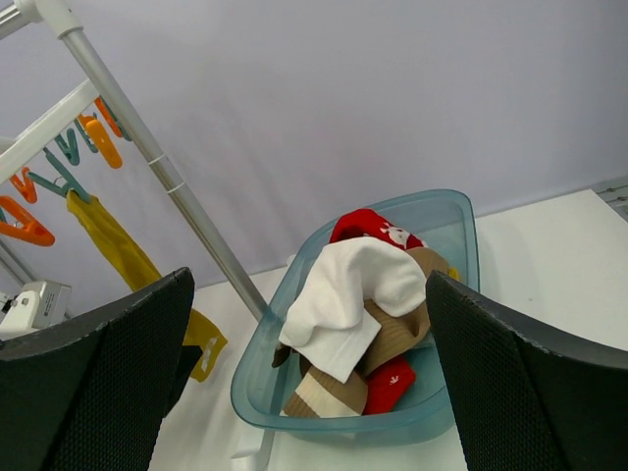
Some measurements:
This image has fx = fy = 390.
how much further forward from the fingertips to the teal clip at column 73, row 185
19.6 centimetres

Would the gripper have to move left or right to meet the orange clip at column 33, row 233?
left

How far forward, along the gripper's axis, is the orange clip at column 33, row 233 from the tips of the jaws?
14.1 centimetres

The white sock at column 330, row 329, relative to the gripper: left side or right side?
right

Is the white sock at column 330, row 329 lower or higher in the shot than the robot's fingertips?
lower

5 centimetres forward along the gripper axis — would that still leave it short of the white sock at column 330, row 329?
yes

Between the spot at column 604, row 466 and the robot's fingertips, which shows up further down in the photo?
the spot at column 604, row 466

